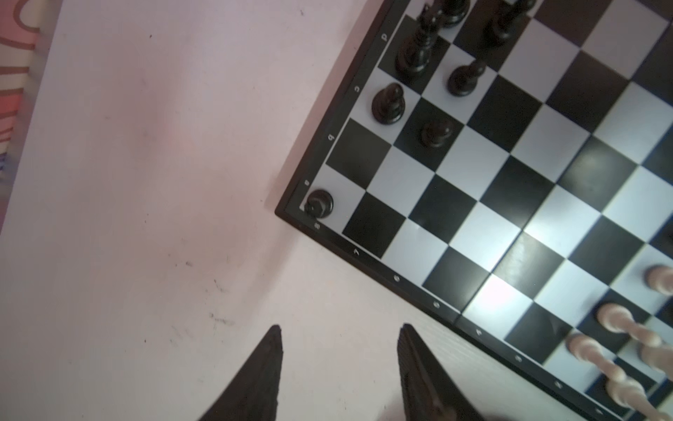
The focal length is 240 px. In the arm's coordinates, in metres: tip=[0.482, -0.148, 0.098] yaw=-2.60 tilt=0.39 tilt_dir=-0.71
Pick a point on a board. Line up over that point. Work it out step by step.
Board: pixel (512, 227)
Going straight down, the gripper lands at: (349, 267)
Gap right in the picture ≈ 0.105 m
Gap up in the picture ≈ 0.033 m
Picture right, in the arm's axes = (cos(yaw), sin(yaw)) = (cos(-2.60), sin(-2.60)) = (-0.857, -0.516)
Picture up, in the arm's axes = (-sin(yaw), cos(yaw)) = (0.516, -0.857)
Move = gap right · picture right + gap up · picture up = 0.105 · (-0.857, -0.516) + 0.033 · (0.516, -0.857) = (-0.073, -0.082) m
New position = tip + move = (0.482, -0.148) + (-0.073, -0.082) = (0.409, -0.230) m
Length of the move = √((-0.073)² + (-0.082)²) = 0.110 m
Lined up before the move (within 0.02 m)? 0.110 ≥ 0.02, so no
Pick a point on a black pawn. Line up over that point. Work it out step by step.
Black pawn: pixel (389, 104)
Going straight down, the gripper lands at: (349, 267)
Gap right in the picture ≈ 0.025 m
Gap up in the picture ≈ 0.099 m
Picture right, in the arm's axes = (cos(yaw), sin(yaw)) = (cos(-2.60), sin(-2.60)) = (-0.857, -0.516)
Picture up, in the arm's axes = (-sin(yaw), cos(yaw)) = (0.516, -0.857)
Move = gap right · picture right + gap up · picture up = 0.025 · (-0.857, -0.516) + 0.099 · (0.516, -0.857) = (0.030, -0.098) m
New position = tip + move = (0.482, -0.148) + (0.030, -0.098) = (0.512, -0.246) m
Length of the move = √(0.030² + (-0.098)²) = 0.102 m
Lined up before the move (within 0.02 m)? 0.102 ≥ 0.02, so no
